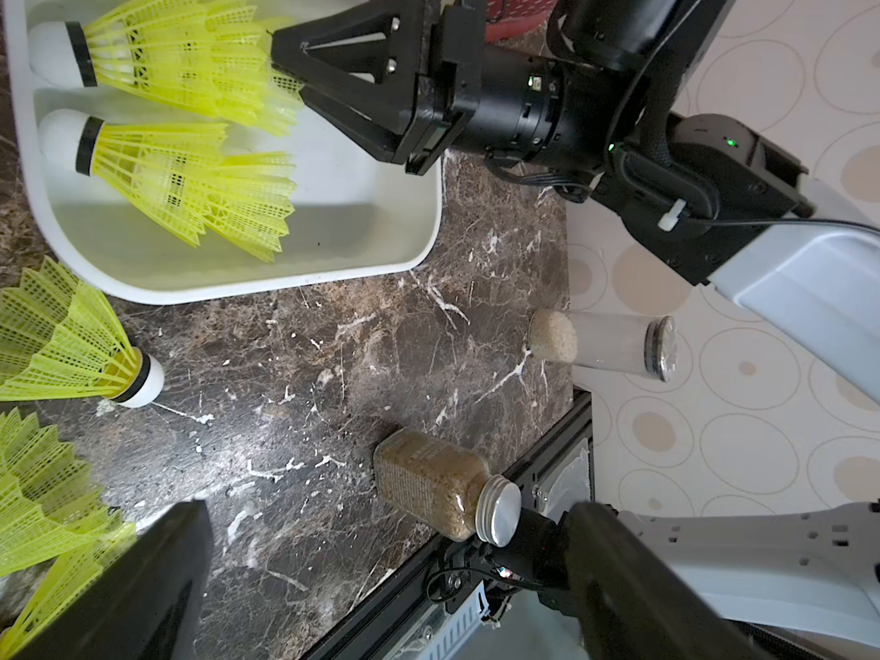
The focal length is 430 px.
Q1. Which way does the shuttlecock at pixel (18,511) need to move relative to the camera to reach the spice jar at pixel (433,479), farther or closer?
A1. Farther.

Q2. What lateral direction should the gripper take to retreat from the silver lid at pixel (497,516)?
A2. Left.

Q3. Judging by depth from the camera, is the silver lid closer or farther than the shuttlecock?
A3. Farther.

Q4. Based on this photo, does the shuttlecock appear left of the end effector?
A4. Yes.

Q5. Which side of the shuttlecock is the spice jar on in the image, left or right?
A5. Right.

